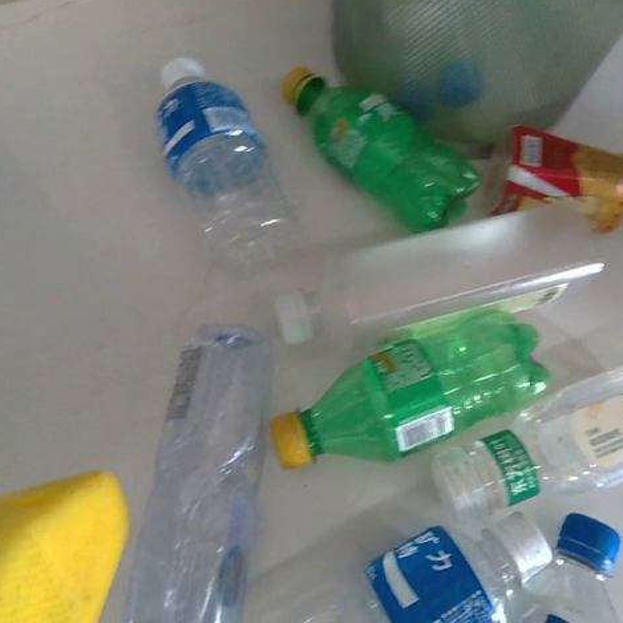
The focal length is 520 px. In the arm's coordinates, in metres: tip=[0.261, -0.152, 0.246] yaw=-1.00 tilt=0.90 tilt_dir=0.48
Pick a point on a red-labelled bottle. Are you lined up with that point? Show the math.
Red-labelled bottle: at (569, 179)
Where the gripper would land if it went straight down: (338, 537)
Offset right in the picture ≈ 0.145 m
Offset up in the picture ≈ 0.215 m
Picture right, in the arm's axes = (cos(yaw), sin(yaw)) = (cos(-1.00), sin(-1.00)) = (0.540, -0.841)
Picture up, in the arm's axes = (-sin(yaw), cos(yaw)) = (0.841, 0.540)
Move = offset right * picture right + offset up * picture up = 0.145 * (0.540, -0.841) + 0.215 * (0.841, 0.540) = (0.259, -0.006) m
Target = tip + move = (0.261, -0.152) + (0.259, -0.006) = (0.520, -0.158) m
Length of the move = sqrt(0.259^2 + (-0.006)^2) = 0.259 m
Lined up (within 0.02 m)? 0.259 >= 0.02, so no
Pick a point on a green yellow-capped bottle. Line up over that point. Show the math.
Green yellow-capped bottle: at (415, 391)
Where the gripper would land if it went straight down: (338, 537)
Offset right in the picture ≈ 0.036 m
Offset up in the picture ≈ 0.069 m
Picture right, in the arm's axes = (cos(yaw), sin(yaw)) = (cos(-1.00), sin(-1.00)) = (0.540, -0.841)
Picture up, in the arm's axes = (-sin(yaw), cos(yaw)) = (0.841, 0.540)
Move = offset right * picture right + offset up * picture up = 0.036 * (0.540, -0.841) + 0.069 * (0.841, 0.540) = (0.077, 0.007) m
Target = tip + move = (0.261, -0.152) + (0.077, 0.007) = (0.338, -0.145) m
Length of the move = sqrt(0.077^2 + 0.007^2) = 0.077 m
Lined up before the move (within 0.02 m)? 0.077 >= 0.02, so no
